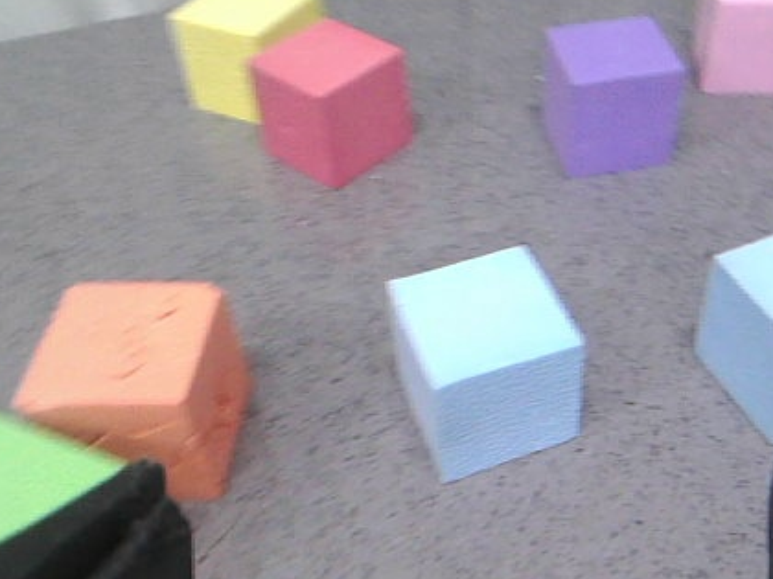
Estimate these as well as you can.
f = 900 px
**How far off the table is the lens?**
12.0 in

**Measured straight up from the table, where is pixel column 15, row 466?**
2.4 in

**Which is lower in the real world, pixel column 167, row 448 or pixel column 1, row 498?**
Pixel column 167, row 448

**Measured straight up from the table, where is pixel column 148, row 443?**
1.6 in

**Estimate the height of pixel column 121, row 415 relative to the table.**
2.2 in

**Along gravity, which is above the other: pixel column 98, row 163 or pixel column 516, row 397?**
Pixel column 516, row 397

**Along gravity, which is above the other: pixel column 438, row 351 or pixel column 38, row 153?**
Pixel column 438, row 351

